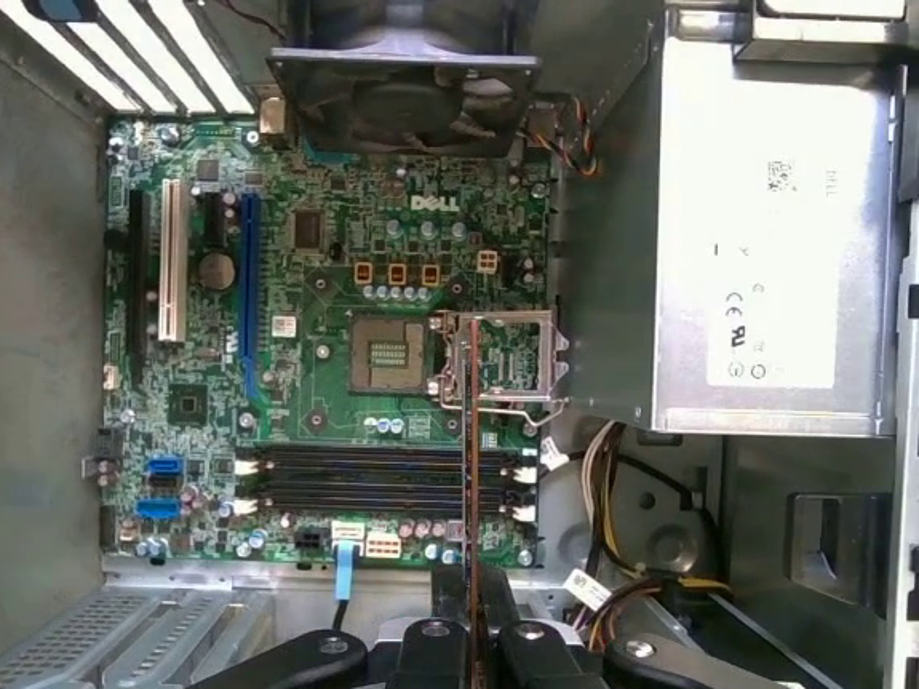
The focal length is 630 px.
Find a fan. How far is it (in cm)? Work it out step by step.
Position in the image: (403, 91)
Edge pixels: (277, 78), (534, 78)
Apparent size = 534 − 277 = 257 px
Physical size ≈ 8.9 cm
Depth = focal length × physical size ÷ apparent size = 630 × 8.9 ÷ 257 = 21.8 cm
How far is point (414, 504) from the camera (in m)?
0.347
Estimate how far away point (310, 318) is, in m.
0.350
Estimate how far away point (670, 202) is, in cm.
20.7
